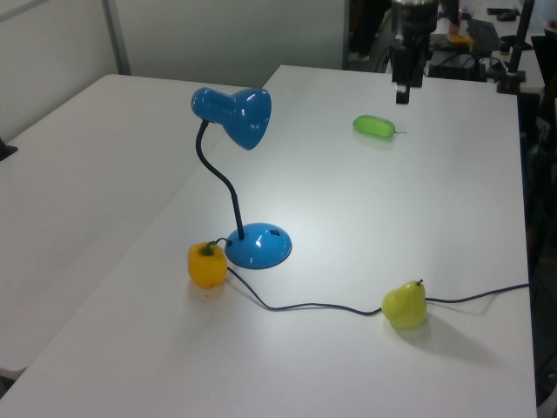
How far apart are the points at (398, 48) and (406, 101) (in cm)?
9.7
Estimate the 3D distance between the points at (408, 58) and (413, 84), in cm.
13.9
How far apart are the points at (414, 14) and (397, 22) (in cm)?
3.3
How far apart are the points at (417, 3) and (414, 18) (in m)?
0.02
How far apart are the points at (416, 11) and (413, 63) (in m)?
0.08
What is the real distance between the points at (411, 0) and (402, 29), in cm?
4.6
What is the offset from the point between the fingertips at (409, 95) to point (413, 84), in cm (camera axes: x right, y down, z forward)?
1.6, -2.8, 3.1
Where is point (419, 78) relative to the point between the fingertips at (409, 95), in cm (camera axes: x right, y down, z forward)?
2.3, -3.5, 2.1
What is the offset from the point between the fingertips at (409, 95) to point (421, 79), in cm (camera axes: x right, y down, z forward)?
2.8, -3.3, 2.0
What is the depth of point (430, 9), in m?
0.86
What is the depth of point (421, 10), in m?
0.85
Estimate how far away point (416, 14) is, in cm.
85.7
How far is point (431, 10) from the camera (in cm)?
85.9
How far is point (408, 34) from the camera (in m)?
0.88
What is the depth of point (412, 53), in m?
0.89
